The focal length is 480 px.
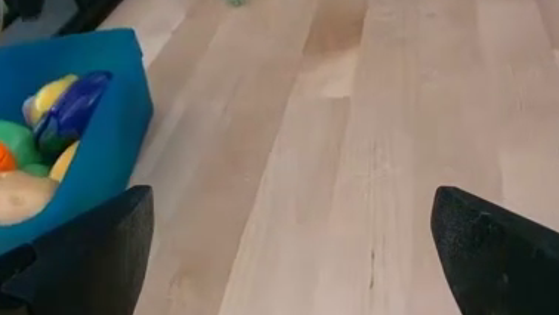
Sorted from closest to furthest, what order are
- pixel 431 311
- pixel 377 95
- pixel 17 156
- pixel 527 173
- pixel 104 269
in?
pixel 104 269 → pixel 431 311 → pixel 527 173 → pixel 17 156 → pixel 377 95

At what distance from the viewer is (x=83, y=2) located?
0.560m

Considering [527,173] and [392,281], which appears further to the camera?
[527,173]

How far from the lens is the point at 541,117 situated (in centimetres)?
30.8

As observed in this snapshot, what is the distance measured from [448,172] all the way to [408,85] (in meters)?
0.089

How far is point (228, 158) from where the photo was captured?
32.7 cm

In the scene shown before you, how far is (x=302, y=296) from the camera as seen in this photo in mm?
247

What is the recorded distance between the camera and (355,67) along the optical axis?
0.380 metres

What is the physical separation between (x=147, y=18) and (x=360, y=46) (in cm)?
24.2

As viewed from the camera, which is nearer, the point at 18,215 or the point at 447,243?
the point at 447,243

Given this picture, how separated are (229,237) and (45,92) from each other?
7.04 inches

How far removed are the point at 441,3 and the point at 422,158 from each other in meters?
0.195

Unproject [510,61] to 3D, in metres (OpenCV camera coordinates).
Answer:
(0.168, -0.070, 0.352)

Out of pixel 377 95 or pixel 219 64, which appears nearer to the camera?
pixel 377 95

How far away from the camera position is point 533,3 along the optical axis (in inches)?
15.80

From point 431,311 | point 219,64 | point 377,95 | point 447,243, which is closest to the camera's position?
point 447,243

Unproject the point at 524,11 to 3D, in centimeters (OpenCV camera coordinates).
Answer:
(20.1, -12.1, 39.6)

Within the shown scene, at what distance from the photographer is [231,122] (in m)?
0.355

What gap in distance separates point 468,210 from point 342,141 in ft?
0.753

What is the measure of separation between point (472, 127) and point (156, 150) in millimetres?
216

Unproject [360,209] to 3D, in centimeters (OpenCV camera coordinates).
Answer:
(4.6, 2.9, 28.0)

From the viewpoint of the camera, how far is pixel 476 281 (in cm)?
9.2

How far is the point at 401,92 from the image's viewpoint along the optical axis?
348 mm
